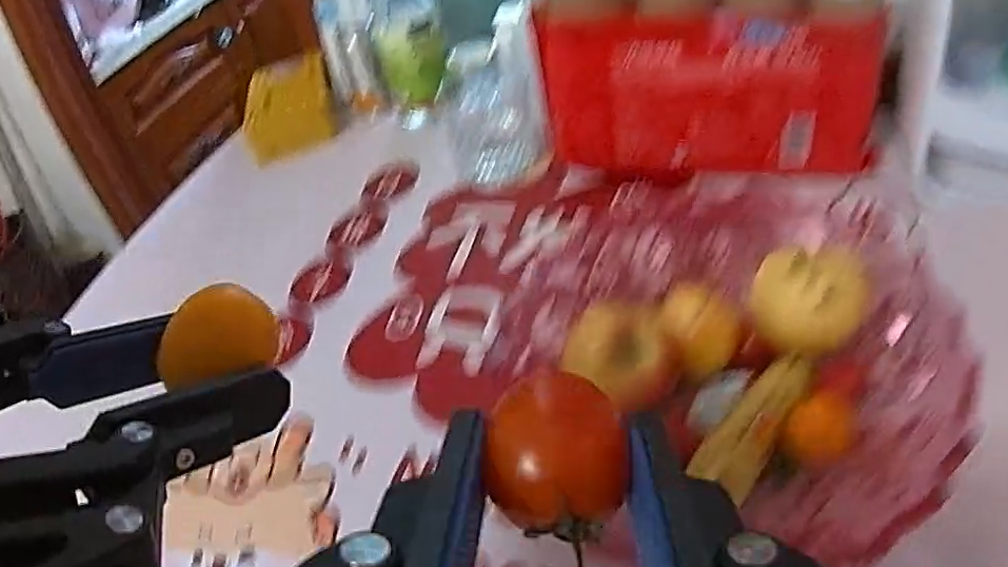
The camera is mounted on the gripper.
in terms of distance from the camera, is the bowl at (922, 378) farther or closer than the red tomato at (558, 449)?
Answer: farther
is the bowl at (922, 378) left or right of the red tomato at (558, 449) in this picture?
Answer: right
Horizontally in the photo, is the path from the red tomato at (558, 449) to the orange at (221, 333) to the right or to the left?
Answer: left
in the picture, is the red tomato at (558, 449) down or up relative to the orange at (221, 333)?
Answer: down
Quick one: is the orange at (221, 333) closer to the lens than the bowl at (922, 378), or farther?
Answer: closer
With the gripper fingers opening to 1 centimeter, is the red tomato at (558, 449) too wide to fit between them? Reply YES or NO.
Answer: YES
